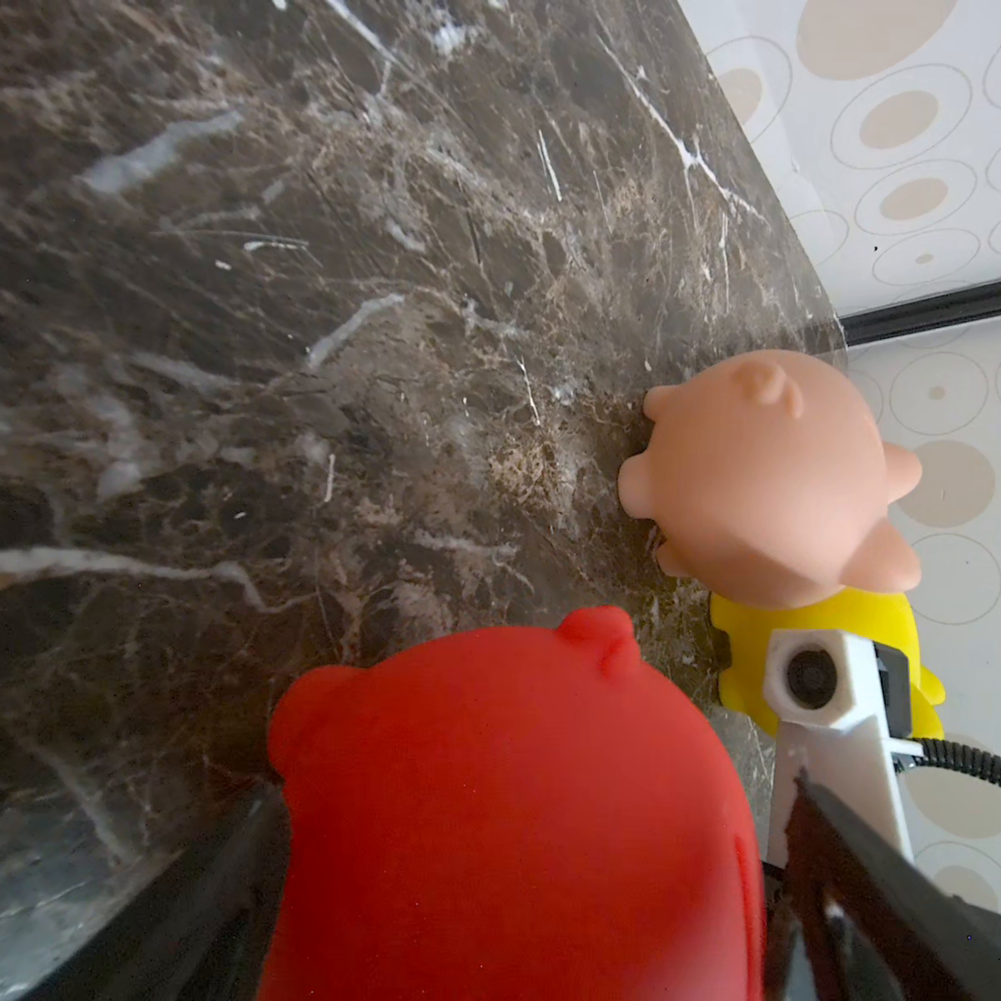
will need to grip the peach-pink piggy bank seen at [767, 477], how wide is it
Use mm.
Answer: about 138 mm
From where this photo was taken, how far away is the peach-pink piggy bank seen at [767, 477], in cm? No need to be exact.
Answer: about 22 cm
